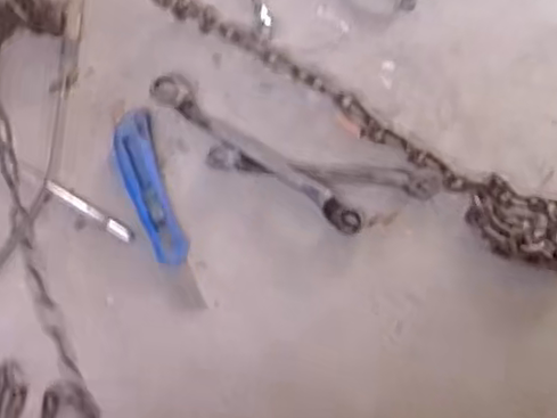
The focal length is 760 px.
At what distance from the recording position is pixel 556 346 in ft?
2.39

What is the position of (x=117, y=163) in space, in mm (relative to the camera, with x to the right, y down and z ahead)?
(-155, -44, 733)

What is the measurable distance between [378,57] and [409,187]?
0.15 meters

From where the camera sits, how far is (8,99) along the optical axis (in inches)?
29.25

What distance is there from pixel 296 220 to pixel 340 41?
20.4 centimetres

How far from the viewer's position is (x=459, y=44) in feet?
2.66

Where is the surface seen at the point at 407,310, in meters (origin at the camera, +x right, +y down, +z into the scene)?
(0.124, 0.098, 0.735)

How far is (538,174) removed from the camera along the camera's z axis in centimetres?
78.2

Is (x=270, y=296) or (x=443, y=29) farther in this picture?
(x=443, y=29)

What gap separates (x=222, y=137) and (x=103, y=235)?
0.15 meters

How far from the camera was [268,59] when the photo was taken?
78.5 centimetres

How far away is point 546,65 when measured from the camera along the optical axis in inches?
31.84

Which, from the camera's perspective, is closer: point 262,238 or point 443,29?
point 262,238

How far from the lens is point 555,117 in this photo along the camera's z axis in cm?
82.9

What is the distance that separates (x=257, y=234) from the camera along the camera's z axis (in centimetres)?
73.0

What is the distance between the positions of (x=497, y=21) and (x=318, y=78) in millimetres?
207

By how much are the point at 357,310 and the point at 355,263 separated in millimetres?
45

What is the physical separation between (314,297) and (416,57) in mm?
280

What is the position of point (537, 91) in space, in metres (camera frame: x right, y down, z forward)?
(0.268, -0.121, 0.803)

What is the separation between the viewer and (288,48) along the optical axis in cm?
78.9

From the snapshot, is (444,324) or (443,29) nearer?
(444,324)
